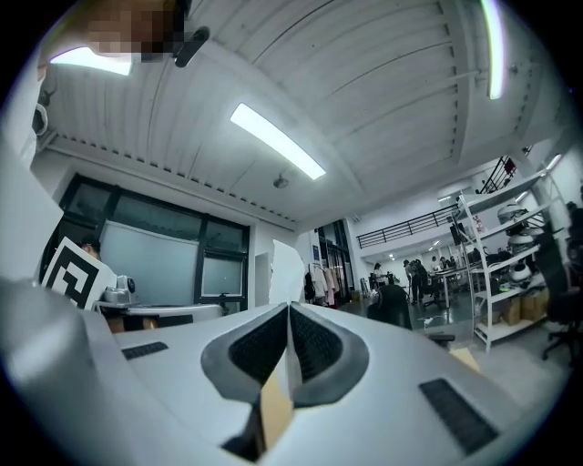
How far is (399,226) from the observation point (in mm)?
4744

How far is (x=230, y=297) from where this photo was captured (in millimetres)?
2242

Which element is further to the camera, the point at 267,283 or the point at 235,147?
the point at 267,283

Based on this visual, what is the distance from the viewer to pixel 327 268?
3.499 meters

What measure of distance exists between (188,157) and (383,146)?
2.666 m

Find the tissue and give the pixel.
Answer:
[284, 266]

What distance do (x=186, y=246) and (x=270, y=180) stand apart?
1.766 meters

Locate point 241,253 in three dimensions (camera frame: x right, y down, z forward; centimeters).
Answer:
(-96.9, 37.1, 265.3)

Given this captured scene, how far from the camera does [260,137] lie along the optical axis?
1.085 metres

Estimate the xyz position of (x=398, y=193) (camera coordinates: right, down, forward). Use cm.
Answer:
(194.7, -75.0, 206.1)

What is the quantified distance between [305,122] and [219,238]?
2371 millimetres

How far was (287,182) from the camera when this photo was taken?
5.469 ft

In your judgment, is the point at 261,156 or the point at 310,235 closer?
the point at 261,156

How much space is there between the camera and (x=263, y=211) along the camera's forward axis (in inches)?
113.17

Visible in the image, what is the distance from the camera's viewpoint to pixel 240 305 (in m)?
2.411

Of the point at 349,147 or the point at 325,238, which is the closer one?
the point at 349,147

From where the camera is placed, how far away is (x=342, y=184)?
2.243 meters

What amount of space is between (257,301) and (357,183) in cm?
253.9
